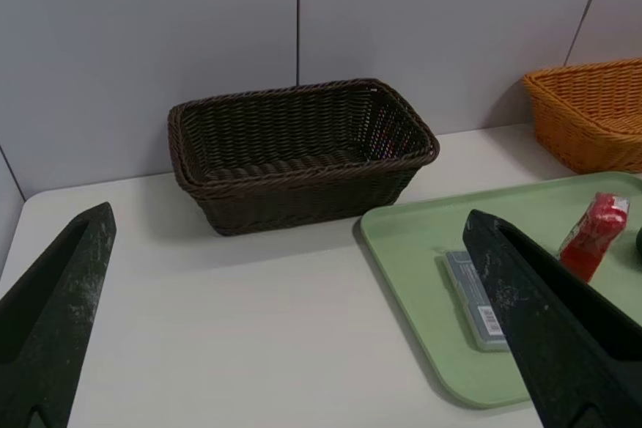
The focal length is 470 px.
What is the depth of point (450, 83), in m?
0.674
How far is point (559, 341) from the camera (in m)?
0.084
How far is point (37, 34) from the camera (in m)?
0.538
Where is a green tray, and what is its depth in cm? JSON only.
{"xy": [412, 231], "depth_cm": 56.0}
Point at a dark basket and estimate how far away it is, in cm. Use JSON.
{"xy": [294, 156], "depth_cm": 67.7}
